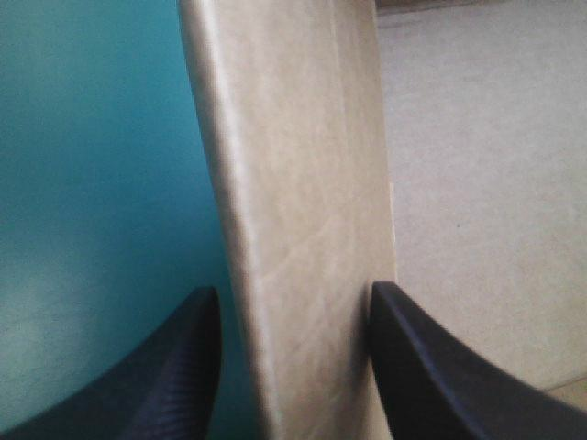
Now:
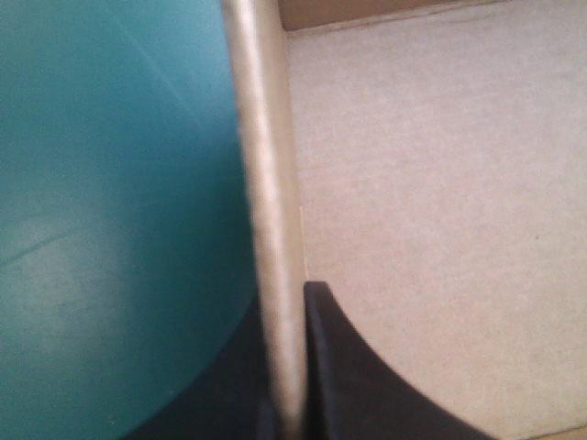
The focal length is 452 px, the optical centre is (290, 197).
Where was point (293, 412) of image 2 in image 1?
moved
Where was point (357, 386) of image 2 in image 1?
on the gripper
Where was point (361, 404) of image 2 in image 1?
on the gripper
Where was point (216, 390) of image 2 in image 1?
on the gripper
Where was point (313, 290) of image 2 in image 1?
on the gripper
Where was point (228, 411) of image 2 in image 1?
on the gripper
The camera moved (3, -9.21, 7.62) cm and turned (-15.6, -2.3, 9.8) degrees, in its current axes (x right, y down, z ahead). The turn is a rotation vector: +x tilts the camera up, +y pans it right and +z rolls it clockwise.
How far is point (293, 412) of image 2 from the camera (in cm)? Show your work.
Match in image 1: it moved, so can't triangulate
Depth by eye ≈ 7.9 cm
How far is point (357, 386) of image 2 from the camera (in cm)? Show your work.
Match in image 1: it moves with the camera, so can't triangulate
Depth by eye ≈ 7.2 cm
